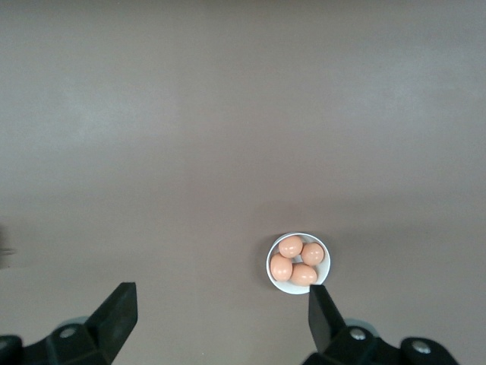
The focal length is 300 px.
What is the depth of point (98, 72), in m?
0.532
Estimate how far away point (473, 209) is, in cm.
58.7
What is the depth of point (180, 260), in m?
0.586
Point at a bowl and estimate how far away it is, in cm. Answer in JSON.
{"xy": [287, 287], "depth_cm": 55.6}
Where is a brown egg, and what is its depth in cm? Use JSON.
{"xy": [289, 246], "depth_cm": 53.6}
